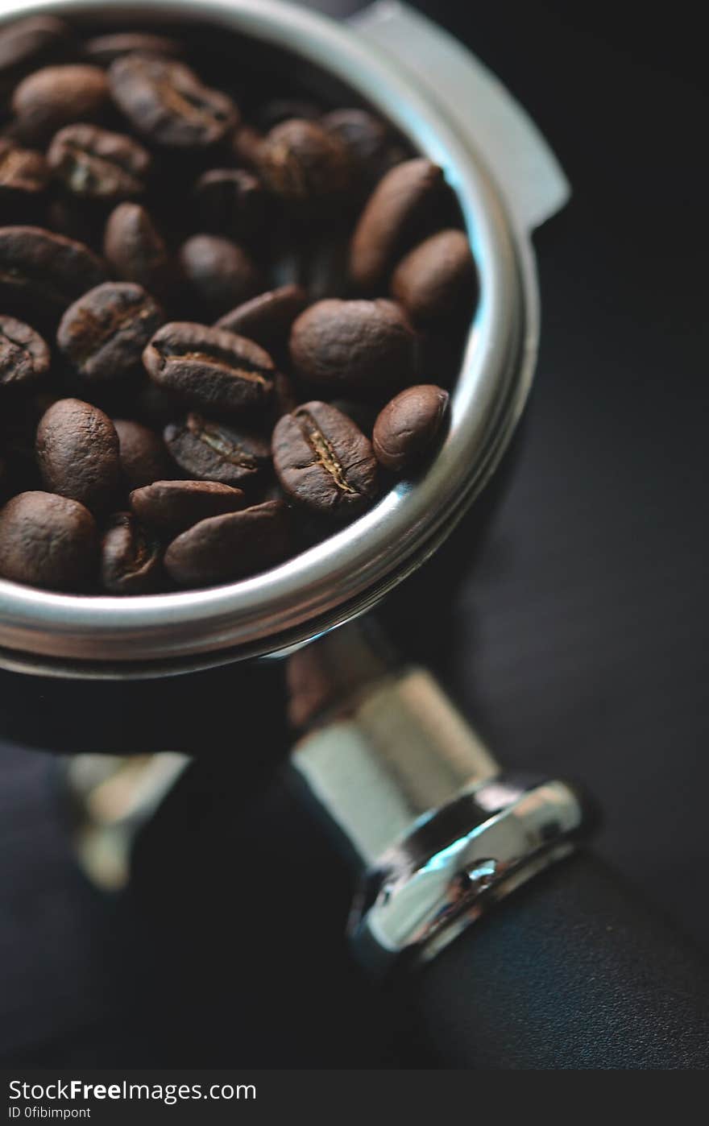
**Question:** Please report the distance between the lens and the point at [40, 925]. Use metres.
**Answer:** Roughly 0.153 metres.

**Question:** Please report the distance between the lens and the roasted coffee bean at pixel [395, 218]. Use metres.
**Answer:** Roughly 0.126 metres.

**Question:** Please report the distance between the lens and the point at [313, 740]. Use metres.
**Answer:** Roughly 0.134 metres.

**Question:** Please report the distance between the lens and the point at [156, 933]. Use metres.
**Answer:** Roughly 0.154 metres.

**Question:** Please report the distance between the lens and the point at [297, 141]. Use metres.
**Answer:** Roughly 0.127 metres.

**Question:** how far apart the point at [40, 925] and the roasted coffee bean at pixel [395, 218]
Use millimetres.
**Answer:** It's about 76 millimetres.

